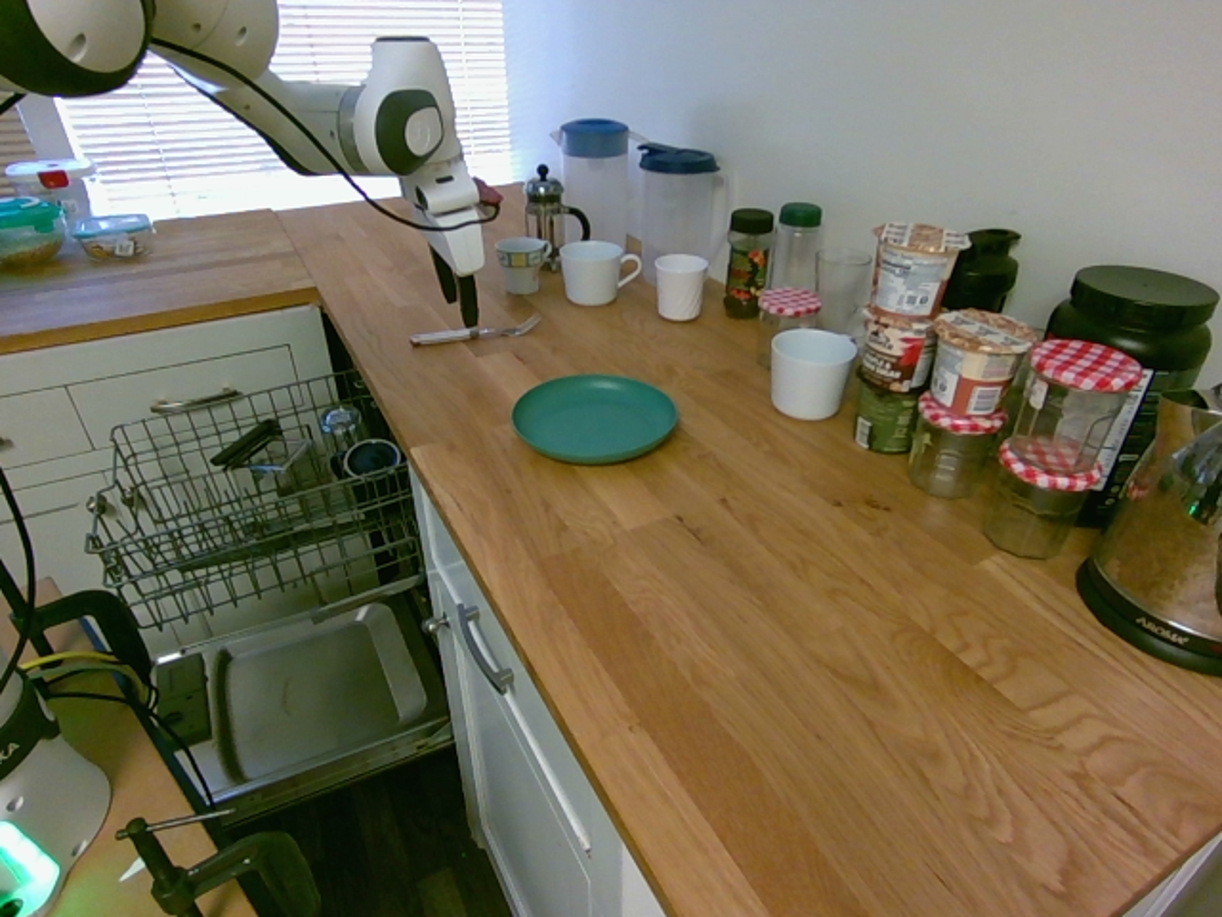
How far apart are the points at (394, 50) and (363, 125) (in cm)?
10.3
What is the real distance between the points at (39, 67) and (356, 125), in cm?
37.7
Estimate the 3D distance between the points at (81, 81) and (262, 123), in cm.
35.3
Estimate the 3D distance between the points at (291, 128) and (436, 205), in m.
0.167
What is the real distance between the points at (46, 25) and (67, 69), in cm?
2.4
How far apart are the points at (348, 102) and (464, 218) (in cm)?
17.3
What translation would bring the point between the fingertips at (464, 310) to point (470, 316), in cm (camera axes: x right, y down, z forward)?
1.7, 1.7, -4.7
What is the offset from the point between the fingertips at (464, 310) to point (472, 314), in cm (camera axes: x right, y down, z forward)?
2.0, 1.5, -4.7
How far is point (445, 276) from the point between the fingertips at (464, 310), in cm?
5.7
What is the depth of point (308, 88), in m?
0.800
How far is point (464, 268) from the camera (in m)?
0.911
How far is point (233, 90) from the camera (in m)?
0.704
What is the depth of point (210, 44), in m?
0.571
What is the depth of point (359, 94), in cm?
77.4
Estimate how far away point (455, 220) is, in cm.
88.3
